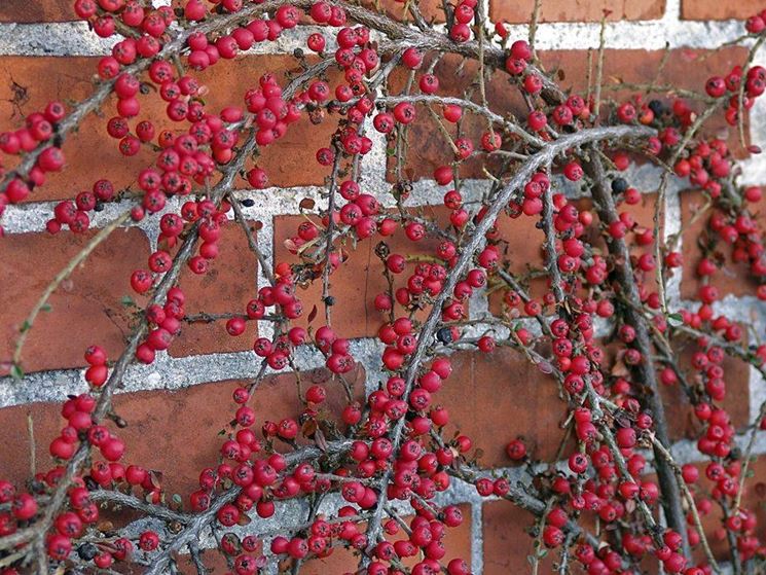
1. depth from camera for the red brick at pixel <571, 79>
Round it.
About 36 inches.
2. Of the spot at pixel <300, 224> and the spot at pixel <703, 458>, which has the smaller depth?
The spot at pixel <300, 224>.
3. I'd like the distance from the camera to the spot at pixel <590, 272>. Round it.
About 36 inches.
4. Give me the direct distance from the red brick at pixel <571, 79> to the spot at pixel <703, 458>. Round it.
About 10 inches.
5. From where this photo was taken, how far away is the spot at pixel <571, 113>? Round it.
About 35 inches.
